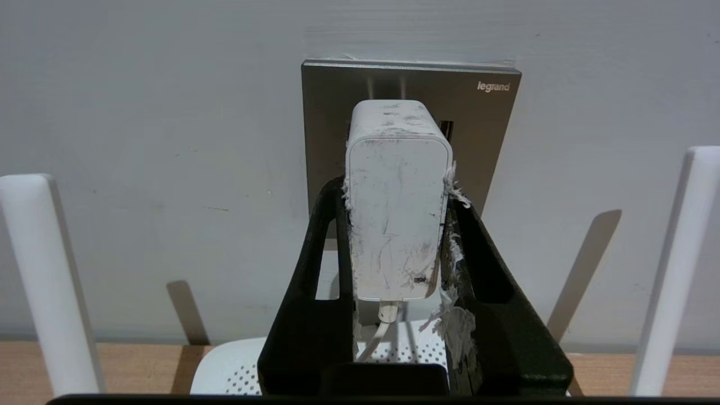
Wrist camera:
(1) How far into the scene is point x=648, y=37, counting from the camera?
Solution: Approximately 173 mm.
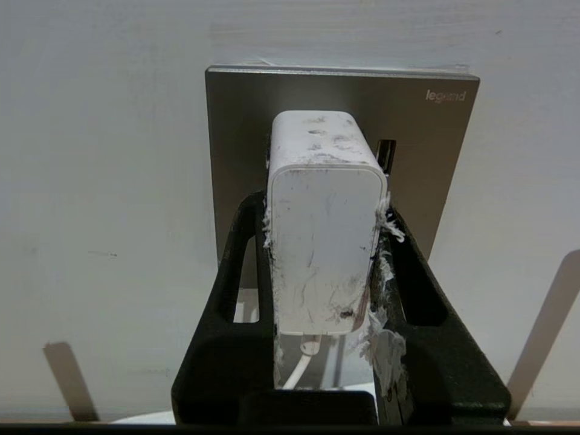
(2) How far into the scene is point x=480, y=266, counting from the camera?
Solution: Approximately 190 mm.
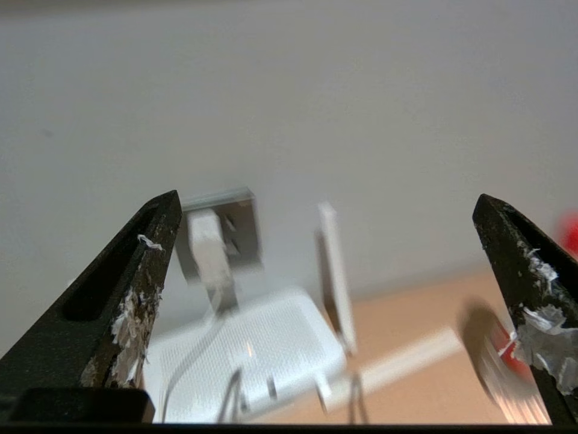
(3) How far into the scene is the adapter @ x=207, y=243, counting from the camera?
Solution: Approximately 406 mm.
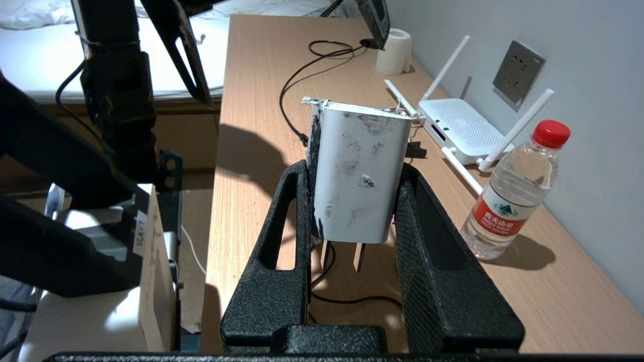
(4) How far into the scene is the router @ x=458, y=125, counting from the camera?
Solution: Approximately 677 mm.
